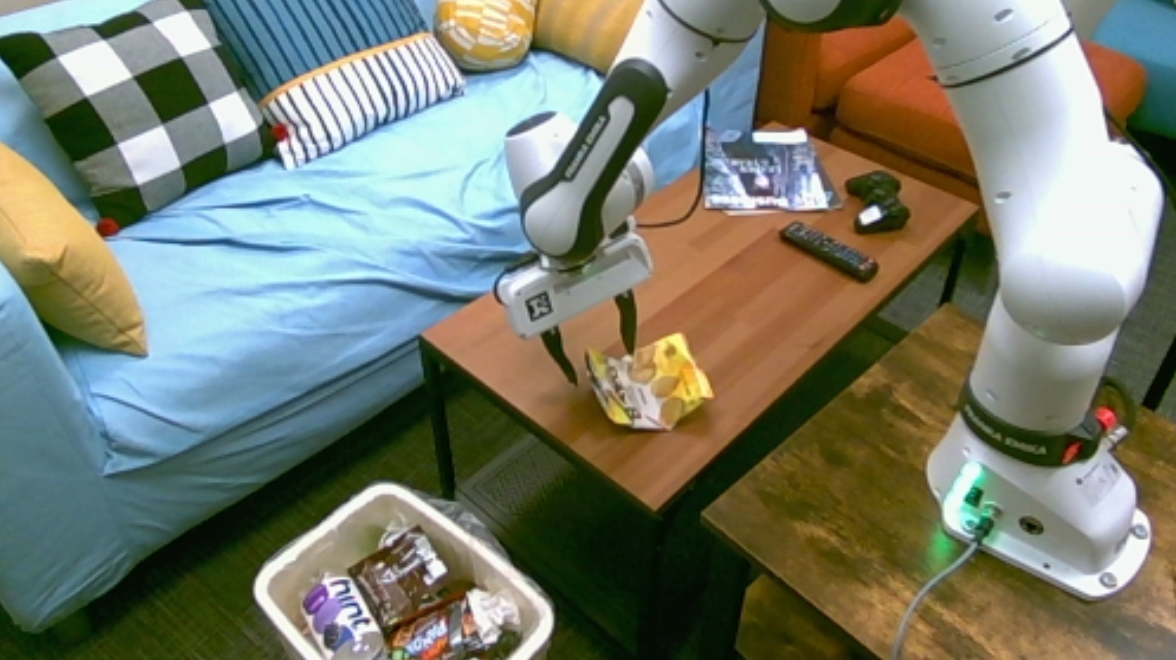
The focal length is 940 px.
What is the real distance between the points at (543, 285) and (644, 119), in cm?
32.1
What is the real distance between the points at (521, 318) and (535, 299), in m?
0.029
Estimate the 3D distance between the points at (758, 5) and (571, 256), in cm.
32.7
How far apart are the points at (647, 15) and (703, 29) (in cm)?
6.5
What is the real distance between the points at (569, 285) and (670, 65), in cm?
37.3
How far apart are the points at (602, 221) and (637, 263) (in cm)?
23.0
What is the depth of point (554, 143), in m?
1.078
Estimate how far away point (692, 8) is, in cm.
86.5
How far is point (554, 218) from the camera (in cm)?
98.4
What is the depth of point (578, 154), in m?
0.950
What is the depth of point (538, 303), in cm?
115.4
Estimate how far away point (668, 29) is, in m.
0.889
